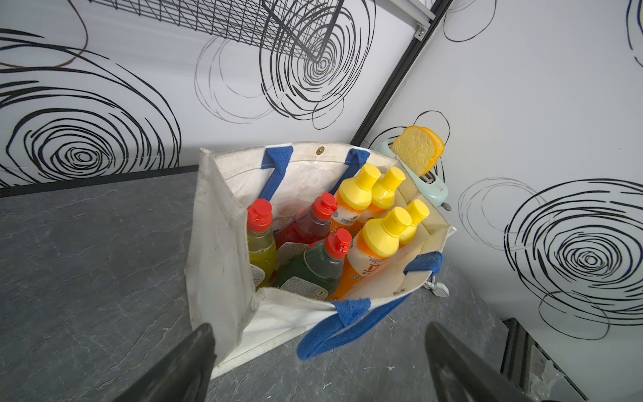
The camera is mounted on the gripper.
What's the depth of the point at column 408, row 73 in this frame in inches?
28.4 inches or so.
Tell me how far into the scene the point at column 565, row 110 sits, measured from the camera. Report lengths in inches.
19.9 inches, roughly.
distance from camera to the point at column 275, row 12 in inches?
About 16.0 inches from the camera.
